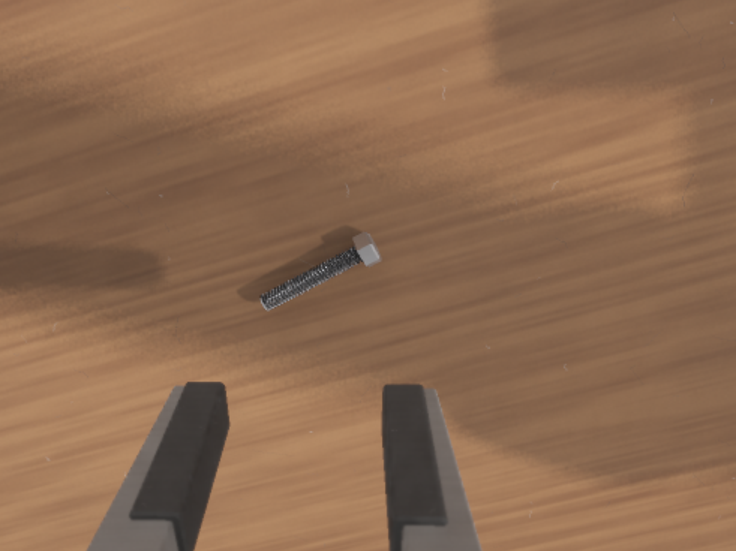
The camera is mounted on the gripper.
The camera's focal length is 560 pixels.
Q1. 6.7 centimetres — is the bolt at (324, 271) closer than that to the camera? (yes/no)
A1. No

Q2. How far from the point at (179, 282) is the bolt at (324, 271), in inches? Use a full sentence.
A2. The bolt at (324, 271) and the point at (179, 282) sit about 2 inches from each other.

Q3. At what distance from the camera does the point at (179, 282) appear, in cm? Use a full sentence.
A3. The estimated depth of the point at (179, 282) from the camera is 17 centimetres.

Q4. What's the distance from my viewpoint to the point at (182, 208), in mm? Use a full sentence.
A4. In camera coordinates, the point at (182, 208) has a depth of 162 millimetres.

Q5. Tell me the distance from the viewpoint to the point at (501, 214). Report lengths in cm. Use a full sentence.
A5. The distance from the camera to the point at (501, 214) is 17 centimetres.

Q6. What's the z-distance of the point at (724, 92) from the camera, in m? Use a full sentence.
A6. The distance from the camera to the point at (724, 92) is 0.16 metres.

